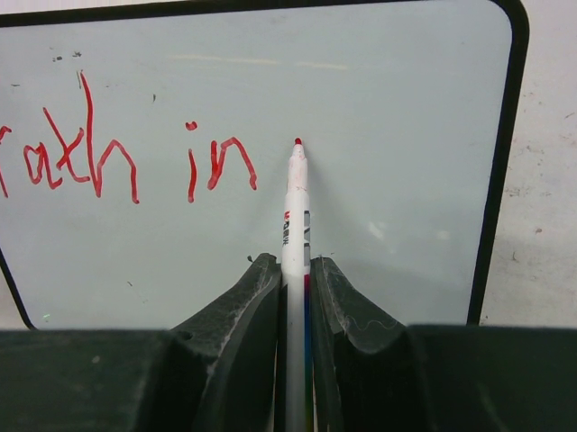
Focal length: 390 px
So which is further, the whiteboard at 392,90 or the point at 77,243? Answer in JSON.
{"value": "point at 77,243"}
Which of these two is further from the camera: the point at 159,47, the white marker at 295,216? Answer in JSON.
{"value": "point at 159,47"}
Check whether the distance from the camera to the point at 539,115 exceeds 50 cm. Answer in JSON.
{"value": false}
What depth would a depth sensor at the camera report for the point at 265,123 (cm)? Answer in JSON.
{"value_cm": 18.2}
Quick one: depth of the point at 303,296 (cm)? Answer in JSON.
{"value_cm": 12.1}
